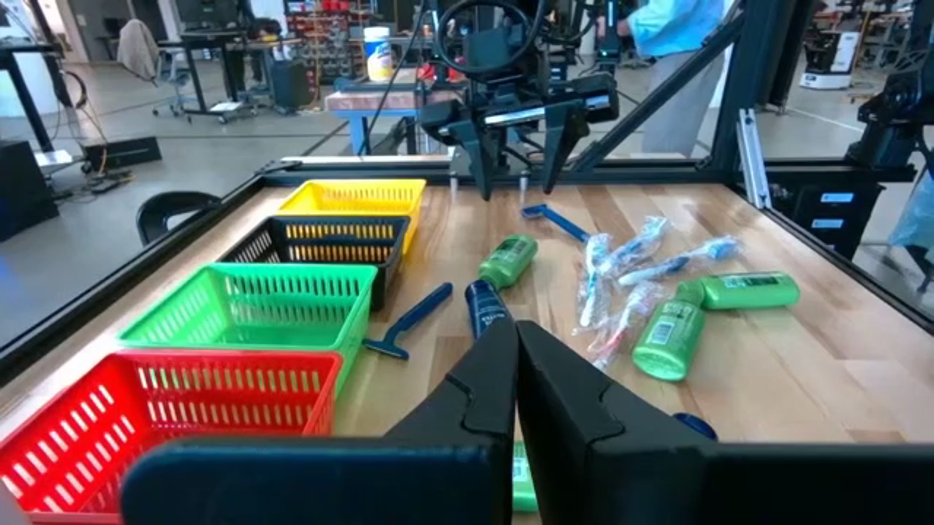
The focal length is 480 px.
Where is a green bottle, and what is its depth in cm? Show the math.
Position in the image: (663, 352)
Edge pixels: (652, 320), (696, 337)
Size in the image = sqrt((696 - 652)^2 + (337 - 320)^2) = 47 px
Real size ≈ 3.4 cm
Distance from the camera = focal length * real size / size in the image = 480 * 3.4 / 47 = 34.7 cm
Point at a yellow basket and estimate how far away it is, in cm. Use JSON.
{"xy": [365, 197], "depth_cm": 61.0}
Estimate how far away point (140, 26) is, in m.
4.427
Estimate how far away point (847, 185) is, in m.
0.710
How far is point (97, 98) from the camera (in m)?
4.743
